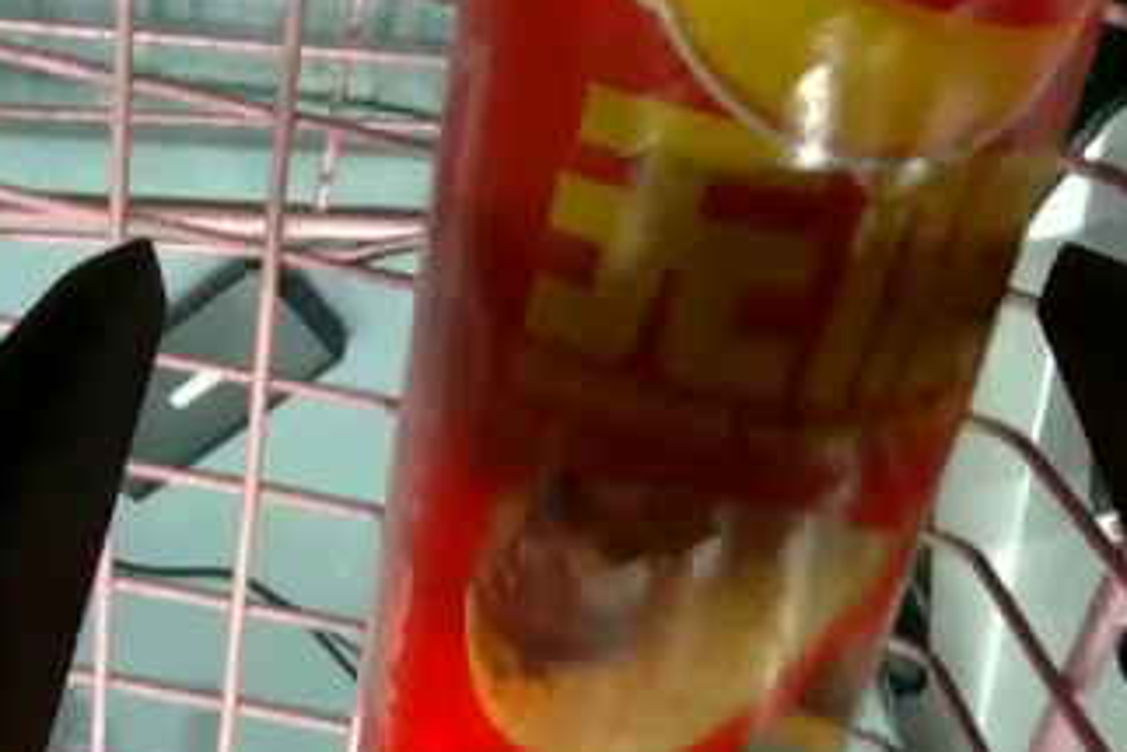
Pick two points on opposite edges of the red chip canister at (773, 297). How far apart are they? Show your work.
Physical size ≈ 5.8 cm
Endpoints: (430, 243), (990, 332)
Size in pixels = √((990 - 430)² + (332 - 243)²) = 567 px
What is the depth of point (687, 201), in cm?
10.1
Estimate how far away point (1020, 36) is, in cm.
9.7
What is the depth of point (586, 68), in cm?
10.2
